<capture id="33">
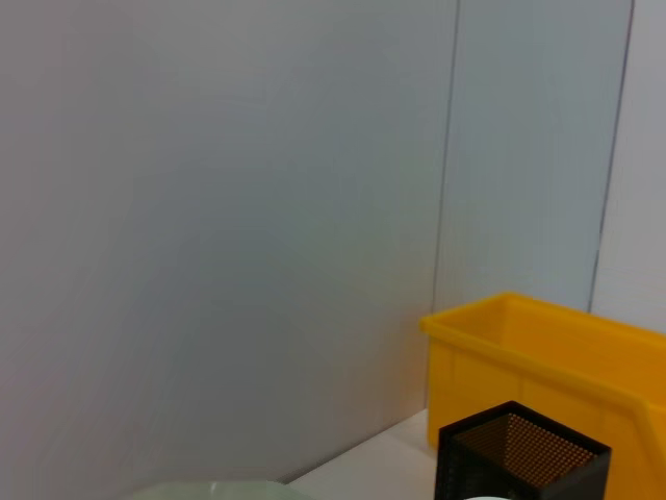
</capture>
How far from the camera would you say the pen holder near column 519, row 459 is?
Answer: The pen holder near column 519, row 459 sits about 42.6 centimetres away.
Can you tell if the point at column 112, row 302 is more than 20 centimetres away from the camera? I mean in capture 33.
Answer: Yep
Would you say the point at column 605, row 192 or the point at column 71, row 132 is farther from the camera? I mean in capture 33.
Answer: The point at column 605, row 192 sits farther back.
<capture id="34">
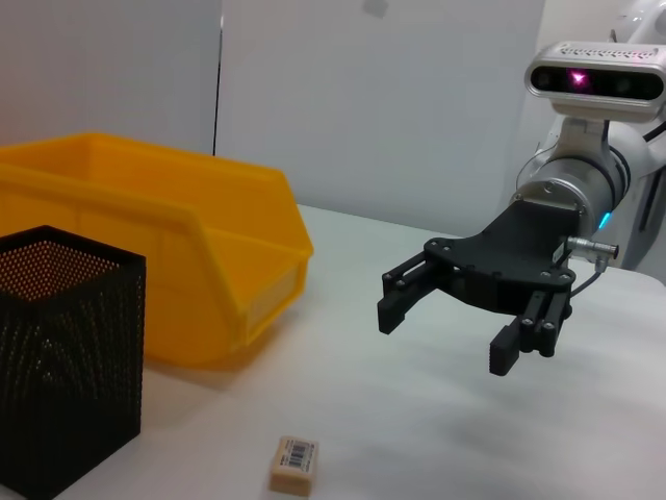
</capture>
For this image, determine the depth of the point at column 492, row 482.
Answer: Maybe 37.0 centimetres.
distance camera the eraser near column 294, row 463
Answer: I'd say 34.4 centimetres.
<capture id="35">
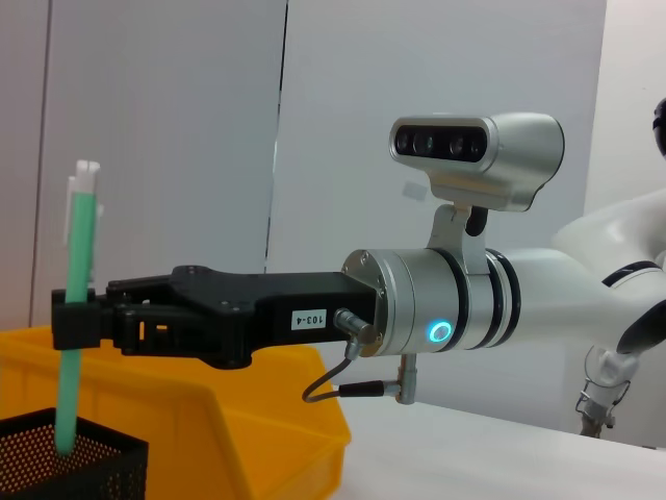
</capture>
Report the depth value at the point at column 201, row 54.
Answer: Looks like 69.4 centimetres.
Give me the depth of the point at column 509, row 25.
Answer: It's 78.7 centimetres away.
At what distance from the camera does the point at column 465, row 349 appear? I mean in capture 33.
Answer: The camera is 52.1 centimetres from the point at column 465, row 349.
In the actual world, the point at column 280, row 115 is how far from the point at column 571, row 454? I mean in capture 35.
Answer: Roughly 55.4 centimetres in a straight line.
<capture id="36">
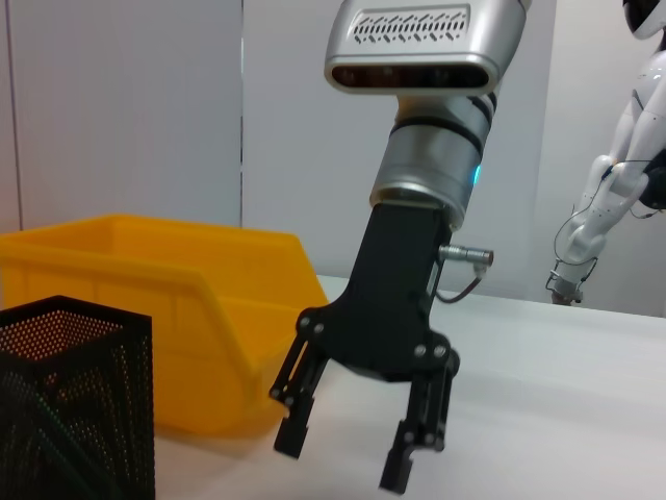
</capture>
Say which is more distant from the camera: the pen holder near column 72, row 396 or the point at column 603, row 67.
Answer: The point at column 603, row 67 is the farther one.
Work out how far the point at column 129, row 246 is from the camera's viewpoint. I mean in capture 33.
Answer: 37.5 centimetres from the camera.
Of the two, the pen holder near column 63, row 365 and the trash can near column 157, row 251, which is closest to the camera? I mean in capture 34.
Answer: It's the pen holder.
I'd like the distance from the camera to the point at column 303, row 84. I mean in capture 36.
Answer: I'd say 86.8 centimetres.
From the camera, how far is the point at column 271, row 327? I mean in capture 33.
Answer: It's 47.2 centimetres away.
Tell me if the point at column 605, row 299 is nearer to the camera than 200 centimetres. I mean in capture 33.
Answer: Yep
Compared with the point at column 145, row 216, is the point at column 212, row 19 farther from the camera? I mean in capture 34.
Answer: Yep
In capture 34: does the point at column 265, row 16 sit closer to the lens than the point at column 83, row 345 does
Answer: Nope
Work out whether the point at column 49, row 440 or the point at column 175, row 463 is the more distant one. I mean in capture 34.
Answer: The more distant is the point at column 175, row 463.
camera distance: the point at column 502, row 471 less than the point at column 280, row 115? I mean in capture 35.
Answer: Yep
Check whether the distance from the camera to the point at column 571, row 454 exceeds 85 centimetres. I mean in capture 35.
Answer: Nope
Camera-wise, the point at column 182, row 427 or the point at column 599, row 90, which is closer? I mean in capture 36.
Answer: The point at column 182, row 427 is nearer the lens.
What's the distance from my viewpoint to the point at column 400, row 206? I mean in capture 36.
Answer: 34.9 centimetres, roughly.
